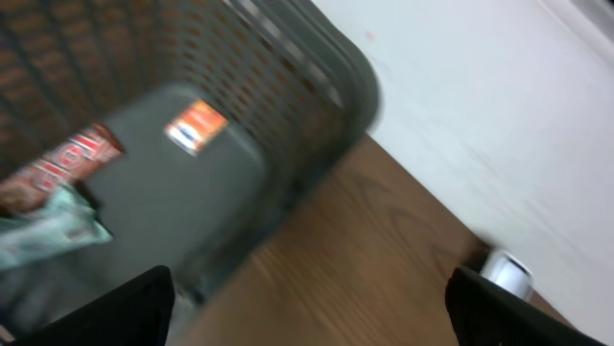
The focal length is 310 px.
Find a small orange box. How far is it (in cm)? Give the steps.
Pixel: (199, 123)
Endpoints: (178, 144), (213, 109)
Span in pixels = √((213 - 178)² + (144 - 109)²) = 49 px
Actual span ≈ 7.8 cm
Distance = focal length × actual span / span in pixels = 310 × 7.8 / 49 = 49.3 cm
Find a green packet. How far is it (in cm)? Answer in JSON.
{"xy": [59, 229], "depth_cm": 34.7}
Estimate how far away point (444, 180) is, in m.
0.608
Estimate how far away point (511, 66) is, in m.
0.406
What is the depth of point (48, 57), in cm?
31.1
